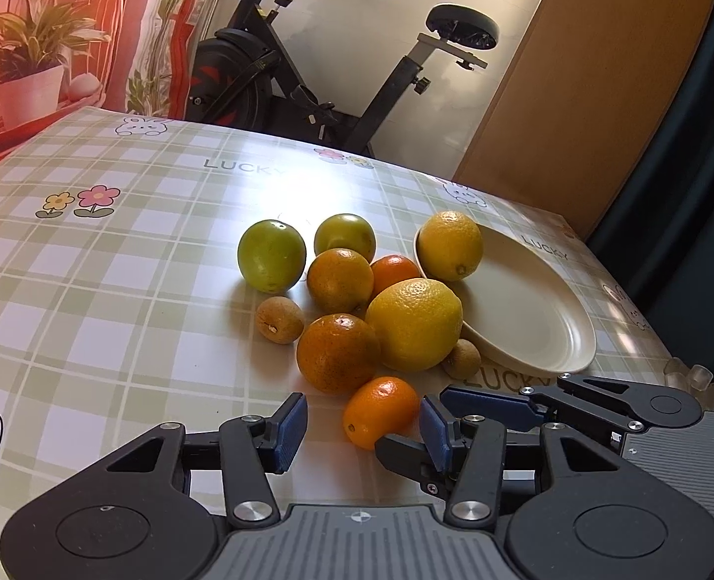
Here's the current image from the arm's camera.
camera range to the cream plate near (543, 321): 12.6 in
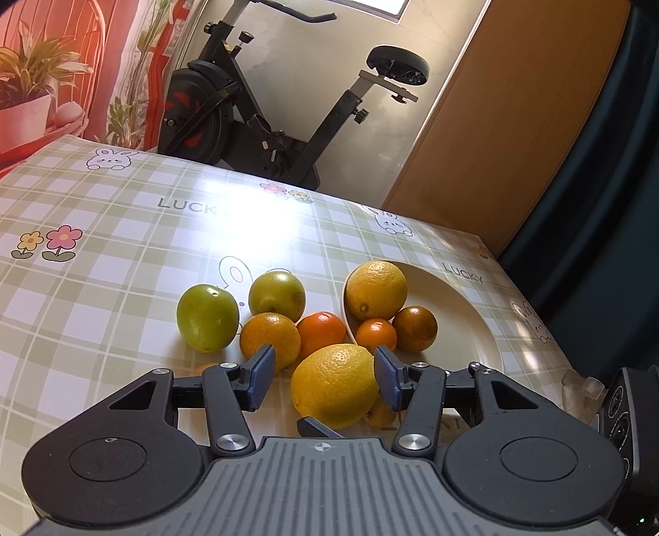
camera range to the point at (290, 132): 49.4 in
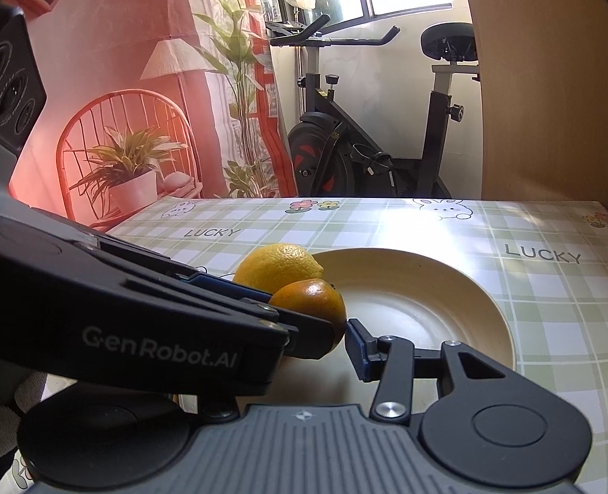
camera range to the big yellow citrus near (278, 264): 7.2 in
